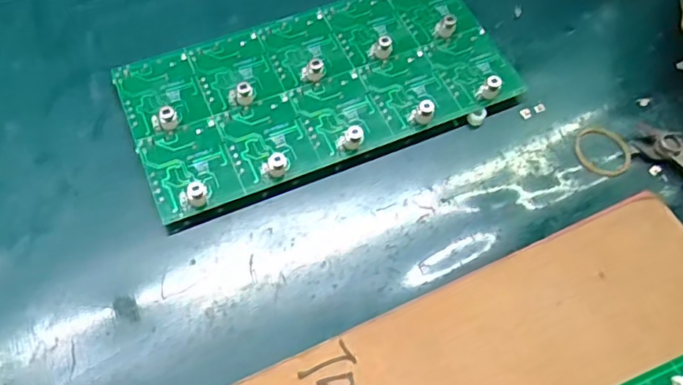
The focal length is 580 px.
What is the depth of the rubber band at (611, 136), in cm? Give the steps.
Opposite edges: (574, 152), (633, 152)
Physical size ≈ 3.4 cm
Size in the image = 633 − 574 = 59 px
Depth = focal length × physical size / size in the image = 580 × 3.4 / 59 = 33.4 cm
